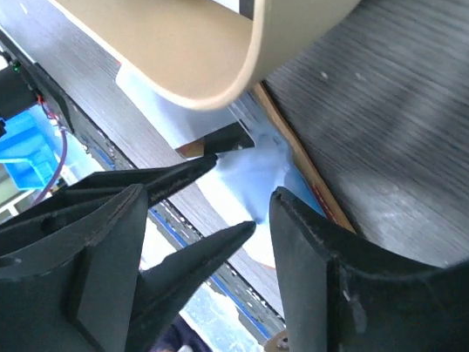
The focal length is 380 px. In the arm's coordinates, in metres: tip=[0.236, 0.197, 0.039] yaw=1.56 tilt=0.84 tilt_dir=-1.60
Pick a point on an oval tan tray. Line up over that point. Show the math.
Oval tan tray: at (203, 53)
Where the gripper would land: (255, 156)
Offset right in the picture ≈ 0.000 m
Offset up in the picture ≈ 0.066 m
Picture right, in the arm's axes = (cos(yaw), sin(yaw)) = (cos(1.56), sin(1.56)) = (0.011, 1.000)
Picture up, in the arm's axes = (-sin(yaw), cos(yaw)) = (-1.000, 0.011)
Move = offset right * picture right + offset up * picture up = 0.000 * (0.011, 1.000) + 0.066 * (-1.000, 0.011) = (-0.066, 0.001) m
Target = tip + move = (0.236, 0.197) + (-0.066, 0.001) = (0.170, 0.198) m
Length of the move = sqrt((-0.066)^2 + 0.001^2) = 0.066 m
Lined up before moving (within 0.02 m)? 0.066 >= 0.02, so no
